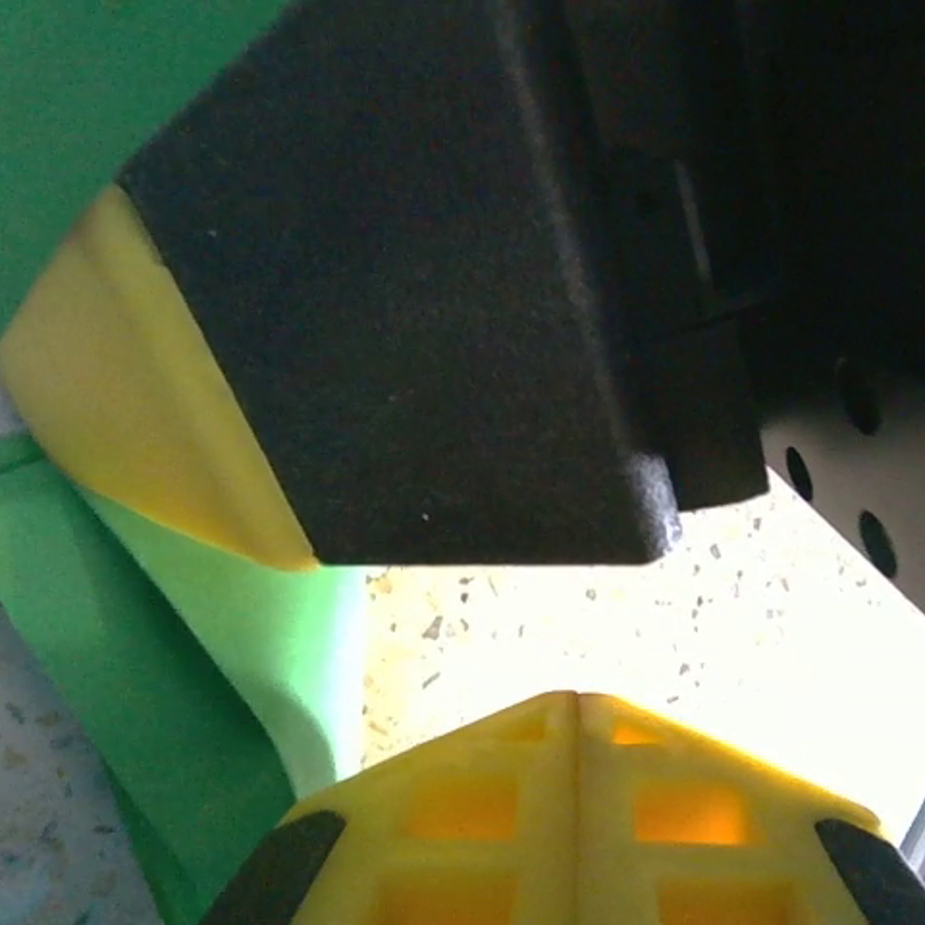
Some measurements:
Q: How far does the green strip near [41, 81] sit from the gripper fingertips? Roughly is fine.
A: Roughly 10 centimeters.
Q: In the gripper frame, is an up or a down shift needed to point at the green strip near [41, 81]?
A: Up.
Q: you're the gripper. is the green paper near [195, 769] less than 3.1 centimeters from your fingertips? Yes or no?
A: no
